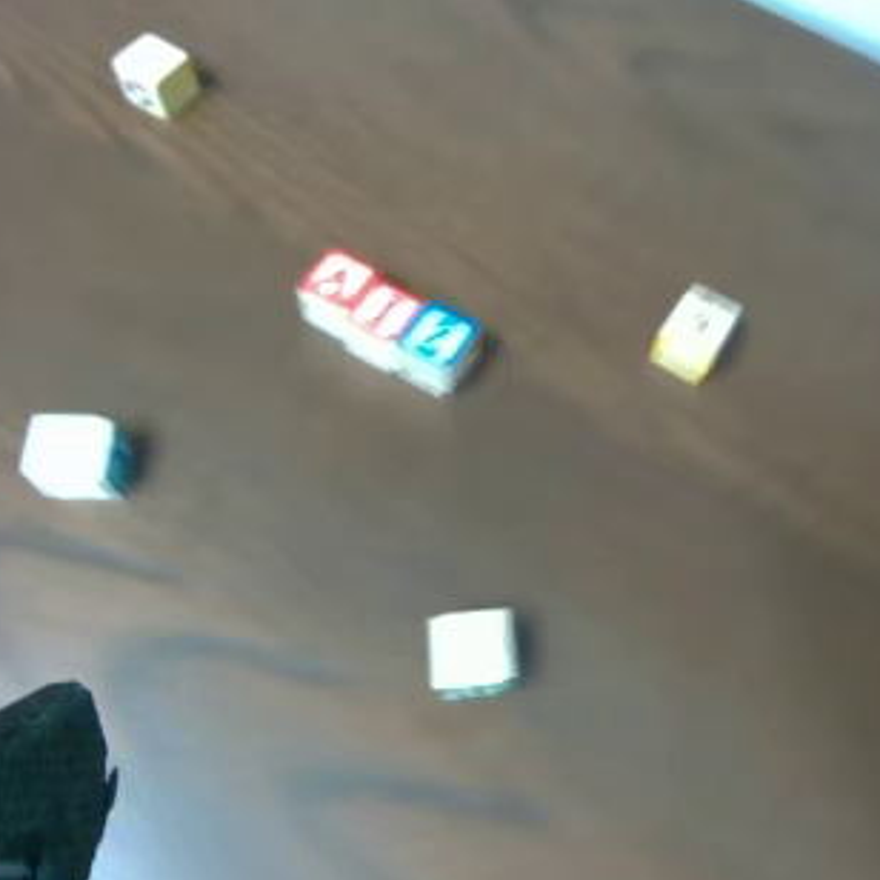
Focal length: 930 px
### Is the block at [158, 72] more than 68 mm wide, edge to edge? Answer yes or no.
no

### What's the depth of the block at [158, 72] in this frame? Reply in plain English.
Roughly 530 mm.

